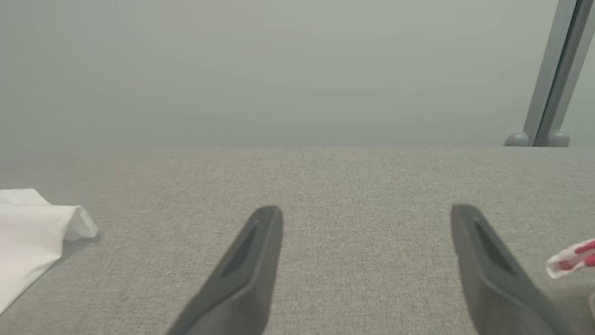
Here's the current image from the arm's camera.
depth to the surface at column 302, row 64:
63.3 cm
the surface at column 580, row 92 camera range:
63.0 cm
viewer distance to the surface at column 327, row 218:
29.4 cm
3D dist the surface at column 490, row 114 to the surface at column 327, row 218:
47.8 cm
